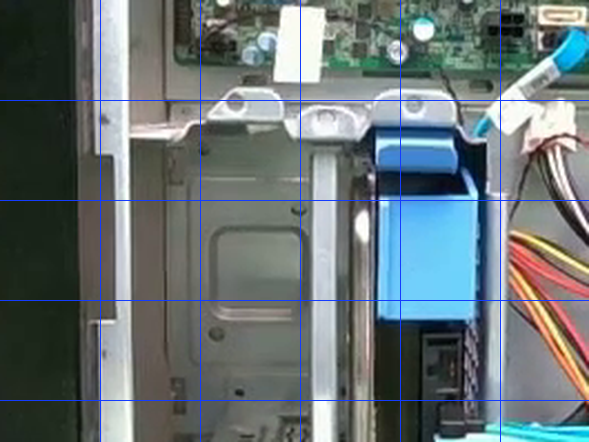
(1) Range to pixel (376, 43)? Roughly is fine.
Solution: 31 centimeters.
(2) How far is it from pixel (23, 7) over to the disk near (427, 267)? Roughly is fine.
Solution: 9 centimeters.
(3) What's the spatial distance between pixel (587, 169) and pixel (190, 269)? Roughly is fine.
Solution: 16 centimeters.
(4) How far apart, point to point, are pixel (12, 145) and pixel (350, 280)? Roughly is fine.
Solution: 7 centimeters.
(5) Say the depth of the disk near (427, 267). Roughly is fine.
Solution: 18 centimeters.
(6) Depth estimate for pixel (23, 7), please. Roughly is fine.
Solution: 17 centimeters.
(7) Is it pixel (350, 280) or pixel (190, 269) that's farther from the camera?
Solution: Pixel (190, 269).
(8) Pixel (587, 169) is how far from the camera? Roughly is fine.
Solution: 32 centimeters.
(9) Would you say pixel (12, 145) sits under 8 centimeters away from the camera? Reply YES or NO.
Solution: NO.
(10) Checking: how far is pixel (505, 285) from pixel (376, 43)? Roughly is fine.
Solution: 15 centimeters.
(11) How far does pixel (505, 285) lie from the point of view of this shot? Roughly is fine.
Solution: 19 centimeters.
